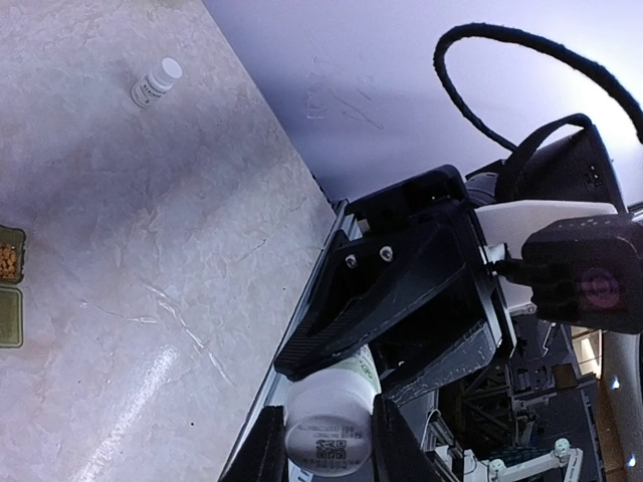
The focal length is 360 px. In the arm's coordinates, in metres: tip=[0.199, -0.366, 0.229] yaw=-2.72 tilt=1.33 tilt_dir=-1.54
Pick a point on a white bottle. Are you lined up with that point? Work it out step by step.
White bottle: pixel (329, 438)
Spot straight below the gripper: (327, 417)
Offset right in the image ~ -0.013 m
Offset up in the image ~ -0.009 m
Image right, in the arm's axes = (cos(yaw), sin(yaw)) = (cos(-2.72), sin(-2.72)) = (-0.912, -0.409)
Image up, in the arm's axes = (-sin(yaw), cos(yaw)) = (0.409, -0.912)
Move = offset right * image right + offset up * image up = -0.013 * (-0.912, -0.409) + (-0.009) * (0.409, -0.912) = (0.008, 0.014) m
New position = tip + move = (0.199, -0.366) + (0.008, 0.014) = (0.207, -0.352) m
Length of the move = sqrt(0.008**2 + 0.014**2) = 0.016 m
Lined up (within 0.02 m)? 0.016 < 0.02, so yes
